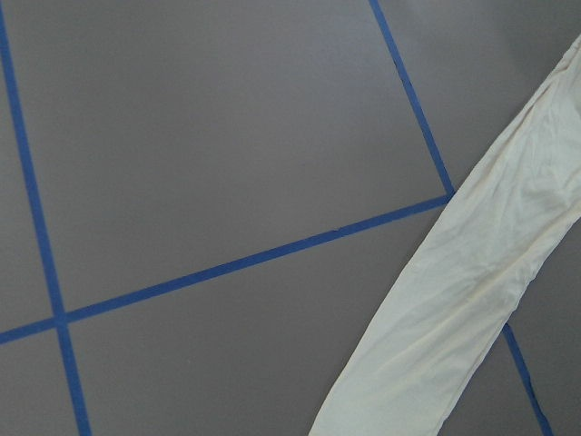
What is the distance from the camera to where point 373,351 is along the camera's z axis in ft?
1.325

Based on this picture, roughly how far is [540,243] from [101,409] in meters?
0.461

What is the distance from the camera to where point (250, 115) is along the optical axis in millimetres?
444

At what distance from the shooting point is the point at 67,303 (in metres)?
0.385

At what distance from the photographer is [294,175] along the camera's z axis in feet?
1.430

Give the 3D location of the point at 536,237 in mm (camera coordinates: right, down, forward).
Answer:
(262, 18, 449)

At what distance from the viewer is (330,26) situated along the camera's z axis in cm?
47.8

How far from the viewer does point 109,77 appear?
0.436 metres

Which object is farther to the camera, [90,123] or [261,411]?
[90,123]

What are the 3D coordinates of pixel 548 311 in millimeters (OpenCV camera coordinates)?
(267, 94, 436)

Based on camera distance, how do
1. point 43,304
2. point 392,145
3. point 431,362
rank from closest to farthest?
point 43,304 → point 431,362 → point 392,145

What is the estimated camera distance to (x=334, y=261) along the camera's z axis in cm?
42.2

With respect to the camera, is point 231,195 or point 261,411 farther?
point 231,195

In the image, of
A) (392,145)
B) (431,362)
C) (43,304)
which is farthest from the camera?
(392,145)

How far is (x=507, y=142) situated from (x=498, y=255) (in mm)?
131

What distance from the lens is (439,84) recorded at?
0.478 m

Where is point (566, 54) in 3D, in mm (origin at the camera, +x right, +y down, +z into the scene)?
(332, -200, 505)

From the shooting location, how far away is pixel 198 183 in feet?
1.387

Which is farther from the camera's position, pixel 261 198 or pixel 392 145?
pixel 392 145

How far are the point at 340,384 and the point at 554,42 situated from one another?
1.552 ft

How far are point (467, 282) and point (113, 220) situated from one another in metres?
0.356

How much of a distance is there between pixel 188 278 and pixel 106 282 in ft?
0.244

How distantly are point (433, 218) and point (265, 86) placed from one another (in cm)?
22.7
